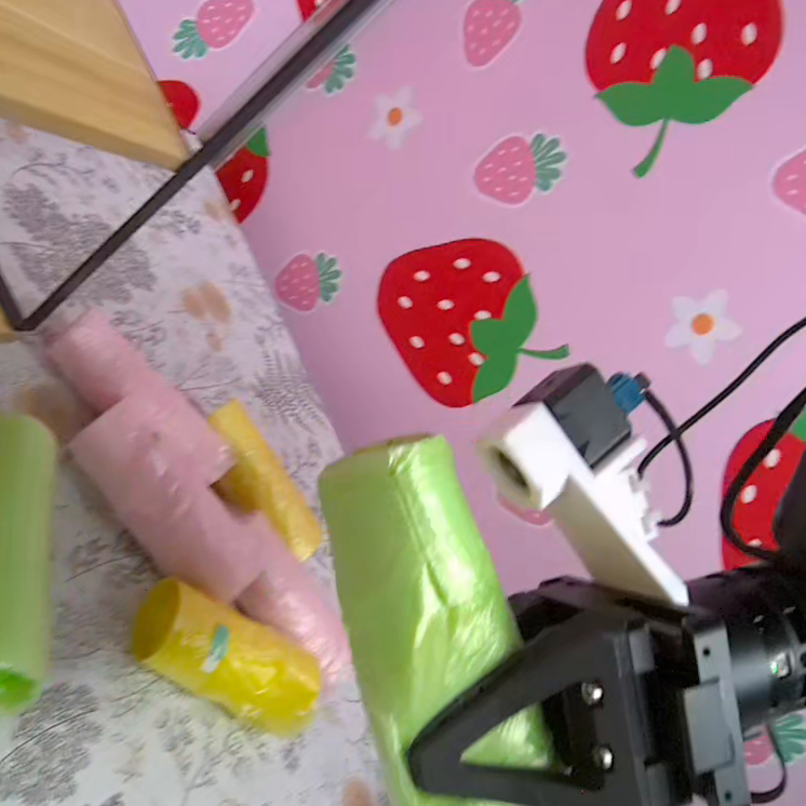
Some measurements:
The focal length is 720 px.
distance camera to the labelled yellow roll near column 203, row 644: 43.7 centimeters
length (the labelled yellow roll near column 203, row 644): 12.9 centimeters
